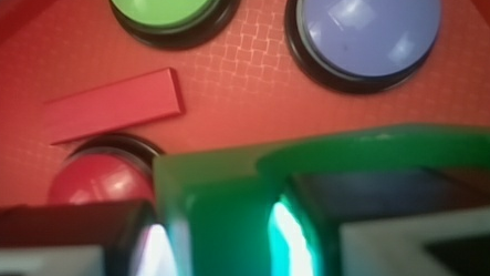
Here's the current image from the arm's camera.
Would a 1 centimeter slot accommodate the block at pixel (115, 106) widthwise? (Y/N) N.
